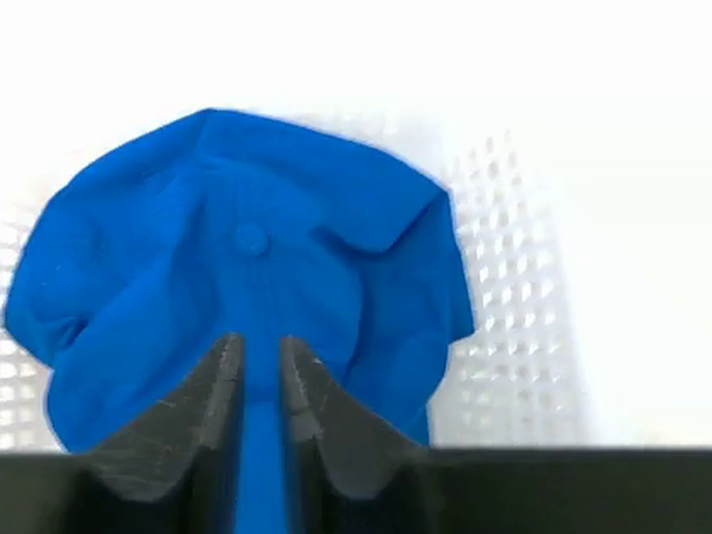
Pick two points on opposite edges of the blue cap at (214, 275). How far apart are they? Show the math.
Real size: about 19.5 cm
Edges: (10, 288), (460, 260)
Size in pixels = sqrt((460 - 10)^2 + (288 - 260)^2) = 451 px
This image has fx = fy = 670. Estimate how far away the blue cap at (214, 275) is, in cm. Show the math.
Depth = focal length * real size / size in pixels = 670 * 19.5 / 451 = 29.0 cm
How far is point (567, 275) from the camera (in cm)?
32.8
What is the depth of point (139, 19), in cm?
36.0
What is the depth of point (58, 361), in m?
0.258
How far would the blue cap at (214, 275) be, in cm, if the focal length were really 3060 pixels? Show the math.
Depth = focal length * real size / size in pixels = 3060 * 19.5 / 451 = 132.3 cm
